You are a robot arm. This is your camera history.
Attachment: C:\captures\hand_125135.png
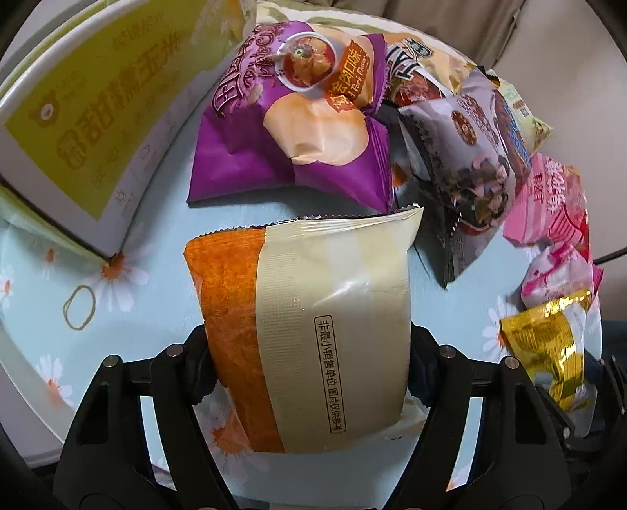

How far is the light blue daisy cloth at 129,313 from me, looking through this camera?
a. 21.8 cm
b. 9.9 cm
b

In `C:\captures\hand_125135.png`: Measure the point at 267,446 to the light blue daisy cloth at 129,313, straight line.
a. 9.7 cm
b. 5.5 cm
a

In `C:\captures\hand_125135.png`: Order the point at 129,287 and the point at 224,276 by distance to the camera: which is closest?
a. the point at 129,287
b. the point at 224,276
b

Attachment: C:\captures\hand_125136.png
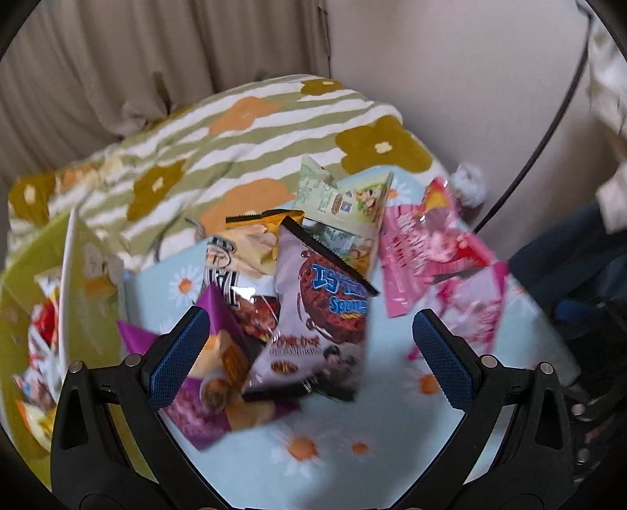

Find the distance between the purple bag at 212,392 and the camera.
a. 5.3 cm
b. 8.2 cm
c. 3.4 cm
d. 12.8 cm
d

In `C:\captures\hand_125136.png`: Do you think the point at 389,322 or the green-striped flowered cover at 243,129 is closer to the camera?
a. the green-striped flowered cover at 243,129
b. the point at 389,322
b

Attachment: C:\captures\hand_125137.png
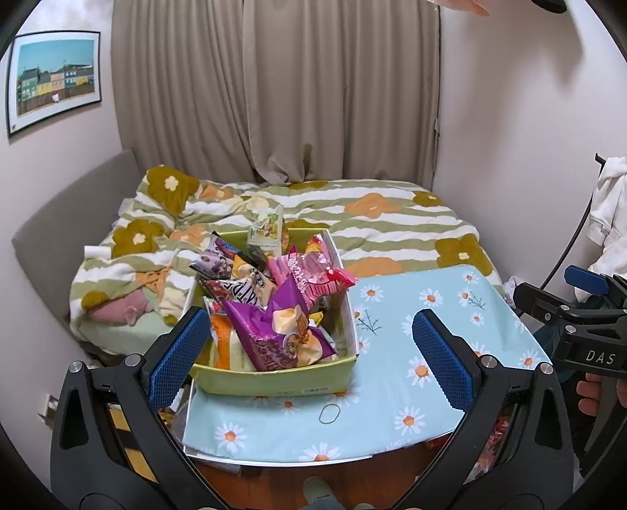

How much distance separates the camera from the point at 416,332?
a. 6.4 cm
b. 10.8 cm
b

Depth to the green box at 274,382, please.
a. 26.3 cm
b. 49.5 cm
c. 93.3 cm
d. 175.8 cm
a

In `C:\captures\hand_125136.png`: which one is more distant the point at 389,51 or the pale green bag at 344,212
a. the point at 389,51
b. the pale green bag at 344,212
a

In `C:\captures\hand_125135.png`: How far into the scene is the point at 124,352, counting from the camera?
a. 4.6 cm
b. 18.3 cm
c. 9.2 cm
c

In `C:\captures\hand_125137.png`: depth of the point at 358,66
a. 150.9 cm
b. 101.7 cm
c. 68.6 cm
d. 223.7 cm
b

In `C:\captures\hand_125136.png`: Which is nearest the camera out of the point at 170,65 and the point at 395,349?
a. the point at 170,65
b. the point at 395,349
b

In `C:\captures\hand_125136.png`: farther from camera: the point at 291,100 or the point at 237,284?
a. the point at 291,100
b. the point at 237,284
a

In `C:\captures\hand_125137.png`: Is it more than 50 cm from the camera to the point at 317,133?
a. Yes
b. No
a

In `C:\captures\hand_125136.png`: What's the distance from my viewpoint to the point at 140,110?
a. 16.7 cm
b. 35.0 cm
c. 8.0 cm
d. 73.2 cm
d

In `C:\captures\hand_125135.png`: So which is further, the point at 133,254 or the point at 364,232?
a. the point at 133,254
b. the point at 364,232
a

